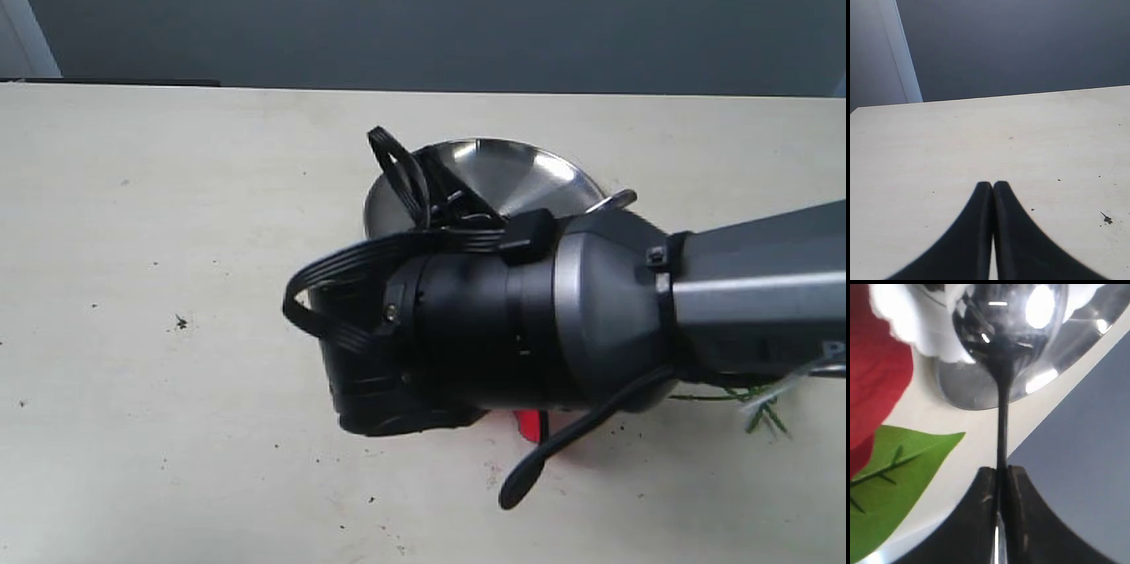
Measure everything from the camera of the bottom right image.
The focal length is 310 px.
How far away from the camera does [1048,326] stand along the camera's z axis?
0.108 metres

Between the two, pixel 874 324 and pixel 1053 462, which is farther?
pixel 1053 462

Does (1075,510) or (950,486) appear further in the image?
(1075,510)

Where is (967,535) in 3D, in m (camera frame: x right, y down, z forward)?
(-0.005, 0.026, 0.073)

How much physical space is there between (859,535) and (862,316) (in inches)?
4.30

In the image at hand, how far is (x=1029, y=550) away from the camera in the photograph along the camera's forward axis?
6.7cm

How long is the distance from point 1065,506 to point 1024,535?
3.098 feet

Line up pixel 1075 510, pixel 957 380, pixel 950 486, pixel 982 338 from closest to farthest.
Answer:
pixel 982 338 → pixel 957 380 → pixel 950 486 → pixel 1075 510

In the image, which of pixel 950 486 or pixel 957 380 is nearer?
pixel 957 380

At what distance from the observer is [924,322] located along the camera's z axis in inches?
4.19

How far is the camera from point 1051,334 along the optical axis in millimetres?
111

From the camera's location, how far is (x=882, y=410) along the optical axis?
0.130 m

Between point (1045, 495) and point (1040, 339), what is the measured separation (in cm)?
94.9

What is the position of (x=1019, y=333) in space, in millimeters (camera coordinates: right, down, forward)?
(10, -31, 106)

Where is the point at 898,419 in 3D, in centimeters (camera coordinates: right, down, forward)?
(-9.0, -0.4, 31.1)

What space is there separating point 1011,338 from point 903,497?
10.1cm

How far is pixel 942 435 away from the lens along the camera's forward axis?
166 mm

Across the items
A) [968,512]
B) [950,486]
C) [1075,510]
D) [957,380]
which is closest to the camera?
[968,512]

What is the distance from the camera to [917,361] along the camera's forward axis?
253 millimetres

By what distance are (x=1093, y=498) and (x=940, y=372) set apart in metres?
0.752

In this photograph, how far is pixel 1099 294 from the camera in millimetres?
317

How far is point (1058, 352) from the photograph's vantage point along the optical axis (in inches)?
14.63

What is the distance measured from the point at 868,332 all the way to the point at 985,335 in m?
0.067
